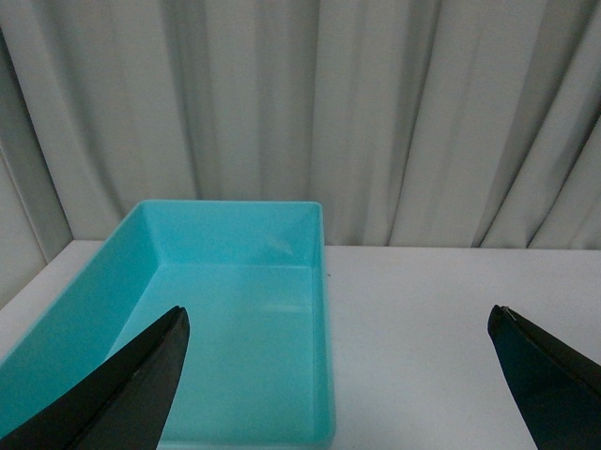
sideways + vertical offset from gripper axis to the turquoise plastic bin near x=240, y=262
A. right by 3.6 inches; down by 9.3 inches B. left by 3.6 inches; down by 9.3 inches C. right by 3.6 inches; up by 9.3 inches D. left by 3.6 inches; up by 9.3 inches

B. left by 3.6 inches; down by 9.3 inches

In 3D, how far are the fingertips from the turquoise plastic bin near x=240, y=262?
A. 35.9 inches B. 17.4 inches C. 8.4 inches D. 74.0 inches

B. 17.4 inches

